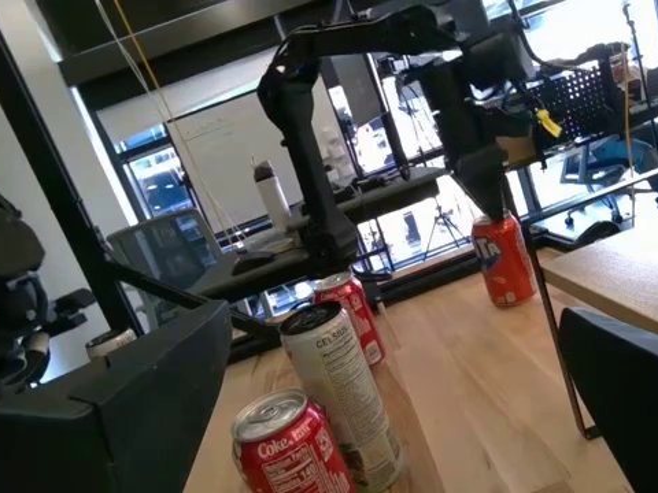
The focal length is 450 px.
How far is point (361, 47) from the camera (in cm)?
59.6
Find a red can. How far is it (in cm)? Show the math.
Pixel: (499, 245)
Edges: (493, 222), (516, 304)
Apparent size = √((516 - 493)² + (304 - 222)²) = 85 px
True size ≈ 11.7 cm
Distance = focal length × true size / apparent size = 450 × 11.7 / 85 = 61.9 cm
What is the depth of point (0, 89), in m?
0.621
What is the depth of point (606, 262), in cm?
28.5
